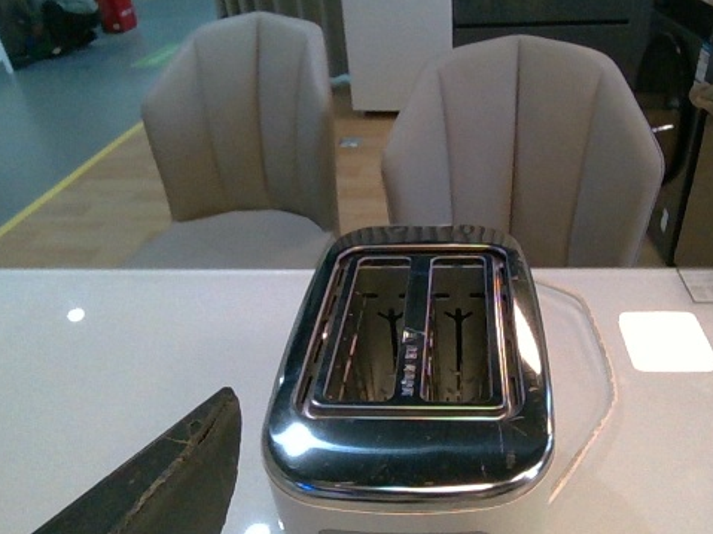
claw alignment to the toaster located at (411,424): 20 mm to the left, 140 mm down
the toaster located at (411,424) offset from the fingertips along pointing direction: 144 mm
